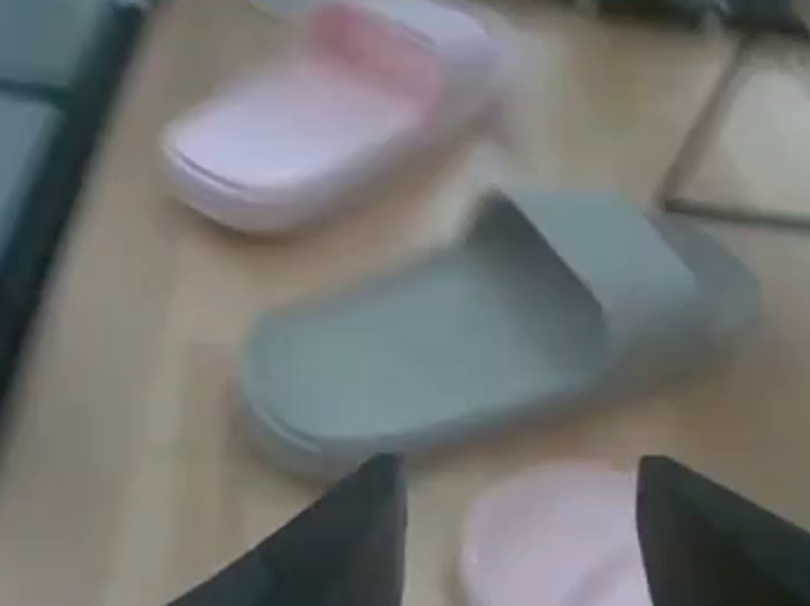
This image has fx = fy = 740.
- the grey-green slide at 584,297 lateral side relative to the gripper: right
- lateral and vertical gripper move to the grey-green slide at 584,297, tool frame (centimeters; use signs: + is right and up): [4.0, -2.5]
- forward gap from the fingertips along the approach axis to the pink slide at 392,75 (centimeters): 34.0
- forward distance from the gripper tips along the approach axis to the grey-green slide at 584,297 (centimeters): 20.3
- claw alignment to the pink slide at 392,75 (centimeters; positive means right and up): [-5.1, 6.4]
